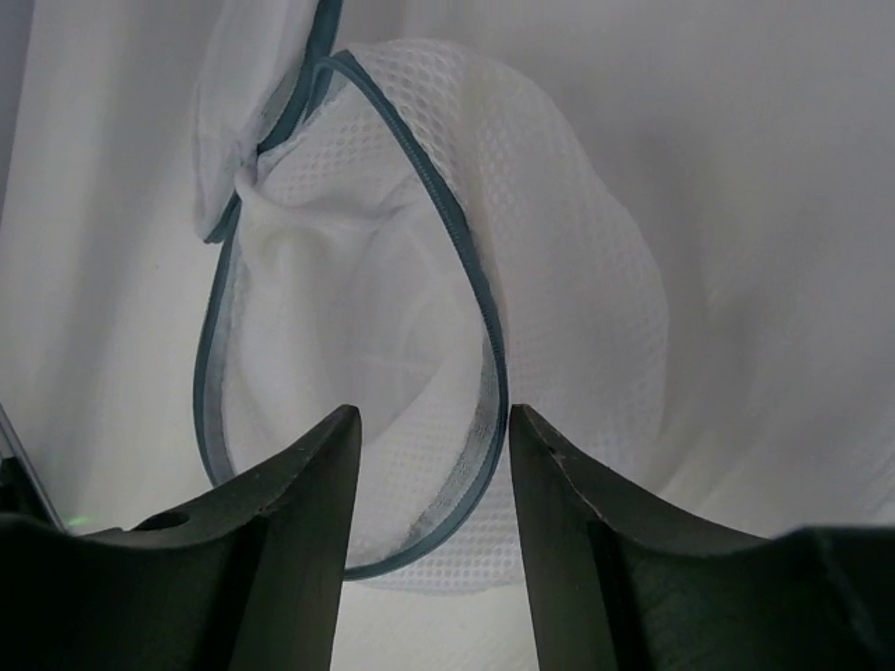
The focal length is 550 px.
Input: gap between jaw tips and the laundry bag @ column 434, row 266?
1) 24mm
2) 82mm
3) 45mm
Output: 2
